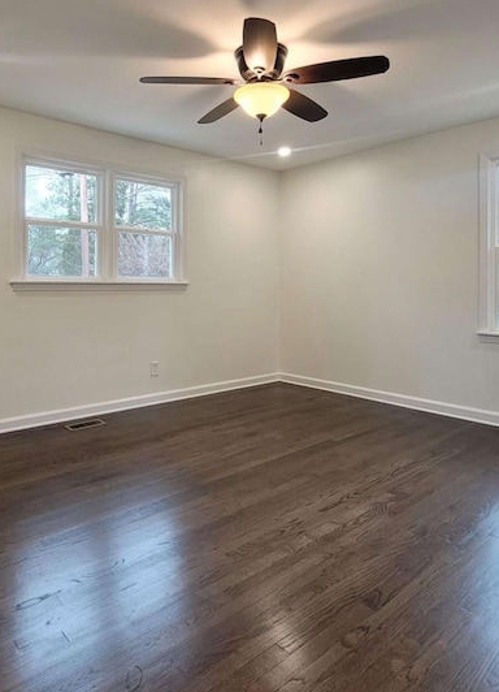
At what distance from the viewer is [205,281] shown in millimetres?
5292

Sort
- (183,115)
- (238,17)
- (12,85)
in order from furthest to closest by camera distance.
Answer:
(183,115) > (12,85) > (238,17)

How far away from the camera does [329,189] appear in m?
5.42

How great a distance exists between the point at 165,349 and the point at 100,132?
7.49 feet

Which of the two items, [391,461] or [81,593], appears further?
[391,461]

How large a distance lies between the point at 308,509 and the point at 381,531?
40 centimetres

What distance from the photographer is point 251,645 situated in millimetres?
1765

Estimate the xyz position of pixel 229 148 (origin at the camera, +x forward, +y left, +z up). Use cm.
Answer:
(483, 22, 214)

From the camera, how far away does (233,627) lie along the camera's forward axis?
1.85 metres

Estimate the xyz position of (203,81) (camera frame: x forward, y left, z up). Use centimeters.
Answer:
(252, 27, 153)

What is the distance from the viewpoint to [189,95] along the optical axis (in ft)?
11.1

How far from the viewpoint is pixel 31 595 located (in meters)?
1.98

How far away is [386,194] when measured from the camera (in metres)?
4.90

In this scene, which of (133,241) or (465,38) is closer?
(465,38)

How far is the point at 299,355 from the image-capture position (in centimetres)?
603

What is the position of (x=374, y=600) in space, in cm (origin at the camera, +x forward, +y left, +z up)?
(203, -48, -98)

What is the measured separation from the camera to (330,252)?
5.51 m

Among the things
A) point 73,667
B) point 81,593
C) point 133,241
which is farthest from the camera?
point 133,241

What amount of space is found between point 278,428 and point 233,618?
2358 mm

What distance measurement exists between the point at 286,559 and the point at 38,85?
353 centimetres

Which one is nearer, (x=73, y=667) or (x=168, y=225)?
(x=73, y=667)

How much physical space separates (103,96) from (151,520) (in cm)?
308

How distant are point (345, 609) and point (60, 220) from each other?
145 inches
